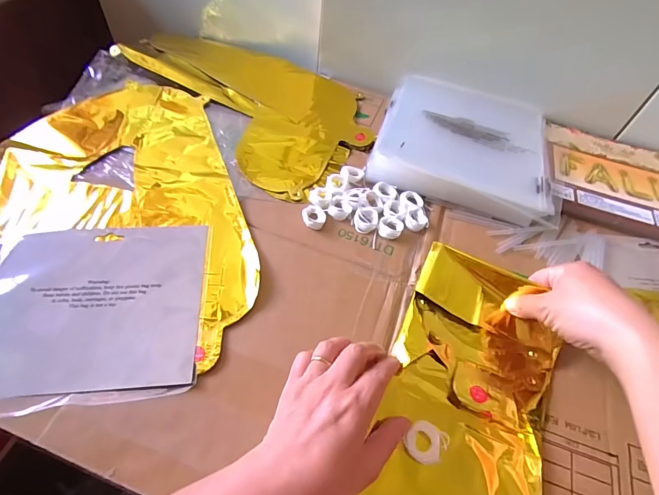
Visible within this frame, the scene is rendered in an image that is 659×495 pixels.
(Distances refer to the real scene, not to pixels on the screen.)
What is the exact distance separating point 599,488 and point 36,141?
0.709 metres

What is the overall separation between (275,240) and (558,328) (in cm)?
27.6

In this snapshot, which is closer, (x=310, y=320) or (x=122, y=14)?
(x=310, y=320)

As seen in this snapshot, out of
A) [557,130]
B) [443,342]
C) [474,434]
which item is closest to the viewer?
[474,434]

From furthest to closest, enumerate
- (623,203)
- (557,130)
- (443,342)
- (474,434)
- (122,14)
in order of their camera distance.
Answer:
(122,14)
(557,130)
(623,203)
(443,342)
(474,434)

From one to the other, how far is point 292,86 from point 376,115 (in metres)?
0.201

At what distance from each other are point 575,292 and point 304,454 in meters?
0.241

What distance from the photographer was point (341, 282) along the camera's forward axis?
401 millimetres

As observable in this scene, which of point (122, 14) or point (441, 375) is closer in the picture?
point (441, 375)

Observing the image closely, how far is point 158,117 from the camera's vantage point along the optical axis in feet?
1.737

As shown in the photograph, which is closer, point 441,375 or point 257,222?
point 441,375

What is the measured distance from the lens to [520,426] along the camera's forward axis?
13.10 inches

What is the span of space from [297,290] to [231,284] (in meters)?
0.064

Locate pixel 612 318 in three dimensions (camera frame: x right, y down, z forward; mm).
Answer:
(201, 50, 278)

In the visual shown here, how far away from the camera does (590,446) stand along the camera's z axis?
1.088ft

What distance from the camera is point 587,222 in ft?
1.585

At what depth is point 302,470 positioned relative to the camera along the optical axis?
0.252m

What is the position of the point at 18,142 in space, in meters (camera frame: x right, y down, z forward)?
(-0.391, -0.132, 0.491)

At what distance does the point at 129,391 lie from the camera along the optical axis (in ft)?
1.039

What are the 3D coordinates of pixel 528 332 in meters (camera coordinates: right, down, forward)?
(0.193, 0.082, 0.378)

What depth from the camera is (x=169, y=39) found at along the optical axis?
0.681 meters

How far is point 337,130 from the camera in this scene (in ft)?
1.775

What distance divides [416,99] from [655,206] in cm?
33.6
